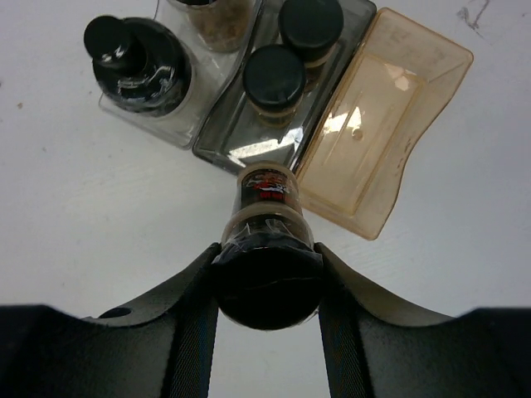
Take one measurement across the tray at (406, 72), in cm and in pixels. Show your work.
True size ≈ 17.0 cm
Edges: (327, 218), (429, 30)
Size in pixels = √((429 - 327)² + (218 - 30)²) = 214 px
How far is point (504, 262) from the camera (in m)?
0.321
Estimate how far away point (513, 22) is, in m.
0.297
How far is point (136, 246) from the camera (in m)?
0.324
